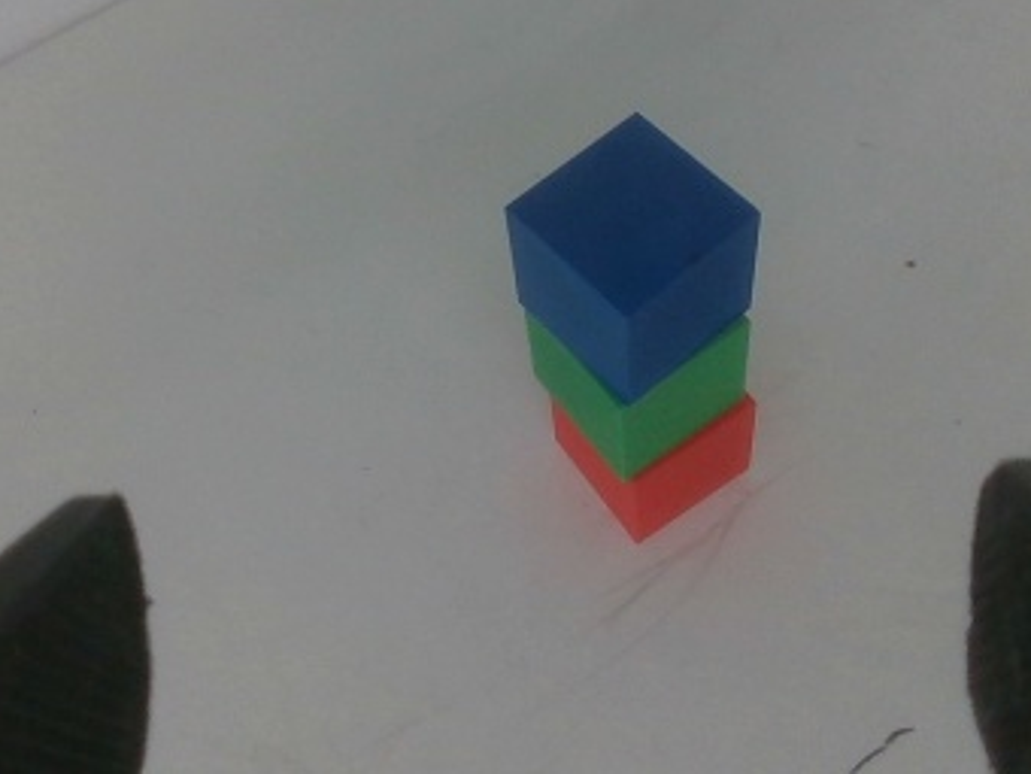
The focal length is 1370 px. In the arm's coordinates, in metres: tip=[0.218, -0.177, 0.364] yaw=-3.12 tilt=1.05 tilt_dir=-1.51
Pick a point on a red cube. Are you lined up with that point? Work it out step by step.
Red cube: pixel (662, 468)
Spot straight below the gripper: below the image
Error right in the image: about 0.012 m
Error up in the image: about 0.160 m
Image right, in the arm's axes = (cos(yaw), sin(yaw)) = (cos(-3.12), sin(-3.12)) = (-1.000, -0.022)
Image up, in the arm's axes = (-sin(yaw), cos(yaw)) = (0.022, -1.000)
Move = error right * image right + error up * image up = 0.012 * (-1.000, -0.022) + 0.160 * (0.022, -1.000) = (-0.008, -0.160) m
Goal = tip + move = (0.218, -0.177) + (-0.008, -0.160) = (0.210, -0.337) m
Length of the move = sqrt((-0.008)^2 + (-0.160)^2) = 0.160 m
Lined up (within 0.02 m)? 0.160 >= 0.02, so no
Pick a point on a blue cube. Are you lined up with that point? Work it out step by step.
Blue cube: pixel (632, 244)
Spot straight below the gripper: below the image
Error right in the image: about 0.009 m
Error up in the image: about 0.173 m
Image right, in the arm's axes = (cos(yaw), sin(yaw)) = (cos(-3.12), sin(-3.12)) = (-1.000, -0.022)
Image up, in the arm's axes = (-sin(yaw), cos(yaw)) = (0.022, -1.000)
Move = error right * image right + error up * image up = 0.009 * (-1.000, -0.022) + 0.173 * (0.022, -1.000) = (-0.005, -0.173) m
Goal = tip + move = (0.218, -0.177) + (-0.005, -0.173) = (0.213, -0.350) m
Length of the move = sqrt((-0.005)^2 + (-0.173)^2) = 0.173 m
Lined up (within 0.02 m)? 0.173 >= 0.02, so no
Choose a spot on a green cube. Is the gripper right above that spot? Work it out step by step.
Green cube: pixel (683, 405)
Spot straight below the gripper: below the image
Error right in the image: about 0.021 m
Error up in the image: about 0.165 m
Image right, in the arm's axes = (cos(yaw), sin(yaw)) = (cos(-3.12), sin(-3.12)) = (-1.000, -0.022)
Image up, in the arm's axes = (-sin(yaw), cos(yaw)) = (0.022, -1.000)
Move = error right * image right + error up * image up = 0.021 * (-1.000, -0.022) + 0.165 * (0.022, -1.000) = (-0.017, -0.165) m
Goal = tip + move = (0.218, -0.177) + (-0.017, -0.165) = (0.201, -0.342) m
Length of the move = sqrt((-0.017)^2 + (-0.165)^2) = 0.166 m
Lined up (within 0.02 m)? 0.166 >= 0.02, so no
